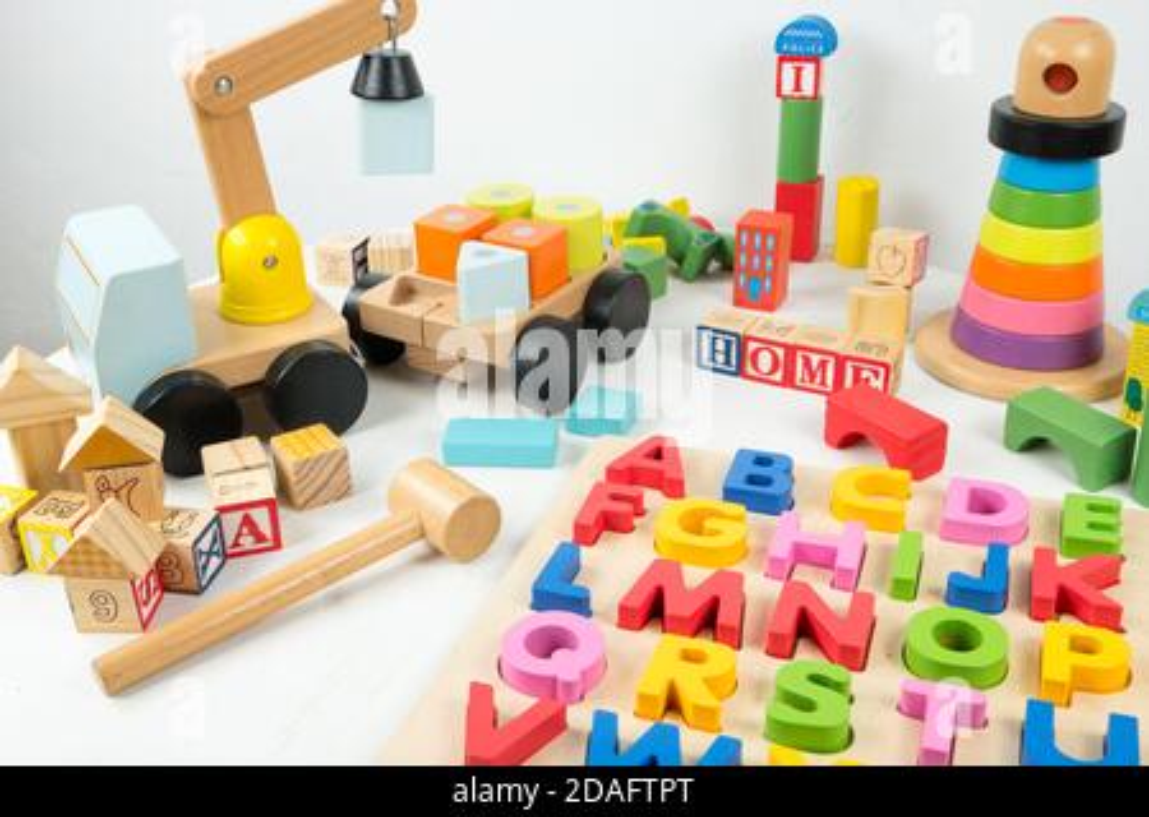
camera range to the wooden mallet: 0.962 metres
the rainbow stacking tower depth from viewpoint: 1.111 metres
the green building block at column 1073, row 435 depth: 1.039 metres
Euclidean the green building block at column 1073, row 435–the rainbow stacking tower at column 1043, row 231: 0.128 metres
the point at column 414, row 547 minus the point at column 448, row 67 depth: -0.495 metres
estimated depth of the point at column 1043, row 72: 1.093 metres
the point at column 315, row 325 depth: 1.110 metres
